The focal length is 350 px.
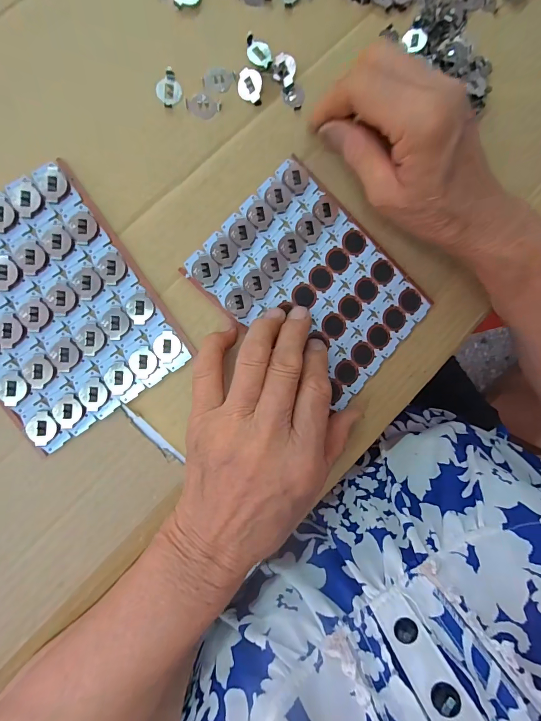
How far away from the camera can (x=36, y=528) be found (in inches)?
8.64

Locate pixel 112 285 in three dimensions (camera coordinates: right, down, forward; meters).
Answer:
(-0.102, -0.048, 0.224)

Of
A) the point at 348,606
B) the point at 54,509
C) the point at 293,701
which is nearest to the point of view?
the point at 293,701

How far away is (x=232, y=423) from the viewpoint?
188 mm

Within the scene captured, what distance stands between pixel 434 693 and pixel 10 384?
270 mm

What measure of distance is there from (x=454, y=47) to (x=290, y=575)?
39.1 centimetres

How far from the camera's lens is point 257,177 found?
245mm

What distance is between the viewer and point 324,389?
0.664 ft

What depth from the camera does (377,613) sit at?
186mm

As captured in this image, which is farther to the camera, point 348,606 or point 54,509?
point 54,509

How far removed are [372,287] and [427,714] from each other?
22.9 cm

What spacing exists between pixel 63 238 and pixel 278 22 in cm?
21.1

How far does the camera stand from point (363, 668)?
0.166 m

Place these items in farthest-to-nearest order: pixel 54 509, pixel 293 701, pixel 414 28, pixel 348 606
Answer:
pixel 414 28, pixel 54 509, pixel 348 606, pixel 293 701

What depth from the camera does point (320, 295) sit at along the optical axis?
249 millimetres

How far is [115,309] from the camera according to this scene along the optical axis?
0.731 ft

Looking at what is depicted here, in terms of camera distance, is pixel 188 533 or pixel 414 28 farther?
pixel 414 28

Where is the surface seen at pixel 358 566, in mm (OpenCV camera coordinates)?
(53, 126, 212)

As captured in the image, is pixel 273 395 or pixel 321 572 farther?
pixel 321 572

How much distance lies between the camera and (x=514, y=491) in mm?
226

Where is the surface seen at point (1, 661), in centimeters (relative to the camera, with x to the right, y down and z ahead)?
(-16.6, 18.5, 21.5)

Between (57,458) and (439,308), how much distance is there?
0.289 m

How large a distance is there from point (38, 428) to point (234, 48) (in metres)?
0.282
